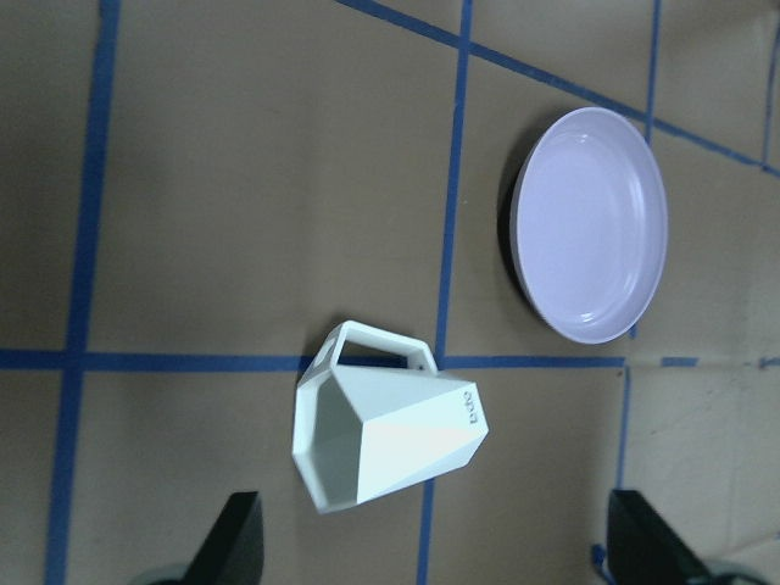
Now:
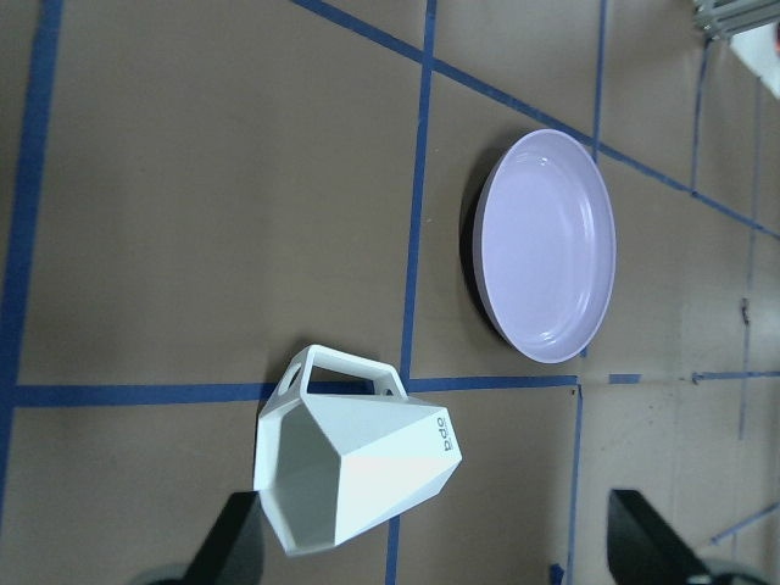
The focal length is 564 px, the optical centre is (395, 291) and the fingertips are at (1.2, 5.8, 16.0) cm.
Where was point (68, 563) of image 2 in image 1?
[130, 504]
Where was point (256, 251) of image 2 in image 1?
[296, 235]
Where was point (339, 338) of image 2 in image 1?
[375, 315]
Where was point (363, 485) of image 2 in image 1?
[382, 448]
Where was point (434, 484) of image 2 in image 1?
[461, 454]
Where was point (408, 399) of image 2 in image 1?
[439, 374]
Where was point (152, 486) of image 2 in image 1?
[202, 444]
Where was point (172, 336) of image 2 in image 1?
[219, 313]
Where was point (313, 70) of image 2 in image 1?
[350, 62]
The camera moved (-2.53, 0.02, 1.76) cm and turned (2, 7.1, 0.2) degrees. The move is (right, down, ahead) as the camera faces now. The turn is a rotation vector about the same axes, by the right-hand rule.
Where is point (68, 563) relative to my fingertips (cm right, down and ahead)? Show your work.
Same point in image 1: (130, 504)
Lens distortion: small
Without the rotation = (130, 504) rotated by (-2, -7.1, -0.2) degrees = (35, 544)
Disparity in x = 35 − 68 = -33 px
Pixels from centre = 35 − 395 = -360 px
Depth = (focal length × move right − pixels from centre × move ahead) / disparity = (564 × (-2.53) − (-360) × 1.76) / (-33) = (-1426.92 − (-633.6)) / (-33) = -793.32 / (-33) = 24.0 cm
Right of the camera = (x − centre x) × depth / focal length = (68 − 395) × 24.0 / 564 = -13.9 cm
Down from the camera = (y − centre y) × depth / focal length = (563 − 291) × 24.0 / 564 = 11.6 cm
From the fingertips = (right, down, depth) − fingertips = (-13.9, 11.6, 24.0) − (1.2, 5.8, 16.0) = (-15.1, 5.8, 8.0) cm
Between the fingers? no
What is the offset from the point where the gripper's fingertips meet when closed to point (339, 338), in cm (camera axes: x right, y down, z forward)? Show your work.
Same point in image 1: (375, 315)
Lens distortion: small
Without the rotation = (375, 315) rotated by (-2, -7.1, -0.2) degrees = (304, 335)
Disparity in x = 304 − 339 = -35 px
Pixels from centre = 304 − 395 = -91 px
Depth = (focal length × move right − pixels from centre × move ahead) / disparity = (564 × (-2.53) − (-91) × 1.76) / (-35) = (-1426.92 − (-160.16)) / (-35) = -1266.76 / (-35) = 36.2 cm
Right of the camera = (x − centre x) × depth / focal length = (339 − 395) × 36.2 / 564 = -3.6 cm
Down from the camera = (y − centre y) × depth / focal length = (338 − 291) × 36.2 / 564 = 3.0 cm
From the fingertips = (right, down, depth) − fingertips = (-3.6, 3.0, 36.2) − (1.2, 5.8, 16.0) = (-4.8, -2.8, 20.2) cm
Between the fingers? no
